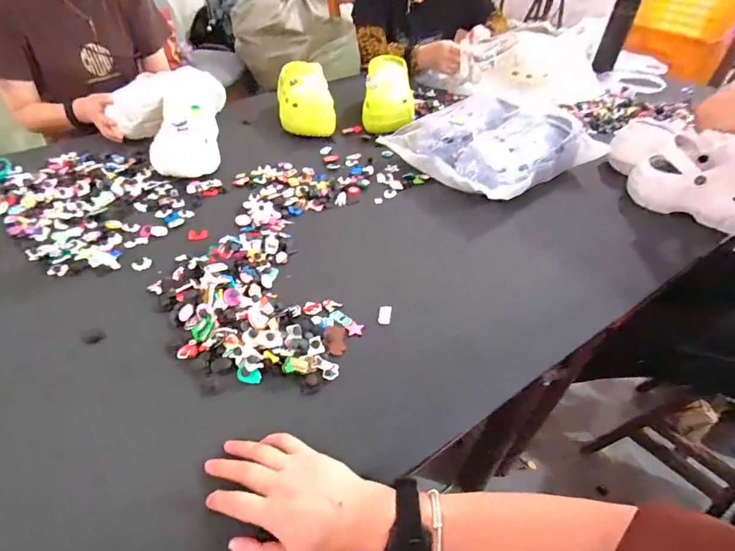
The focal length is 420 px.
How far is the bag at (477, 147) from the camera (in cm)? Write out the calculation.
Opposite edges: (376, 140), (608, 150)
Physical size ≈ 45.9 cm
Size in pixels = √((608 - 376)² + (150 - 140)²) = 232 px
Distance = focal length · physical size / size in pixels = 420 · 45.9 / 232 = 83.1 cm
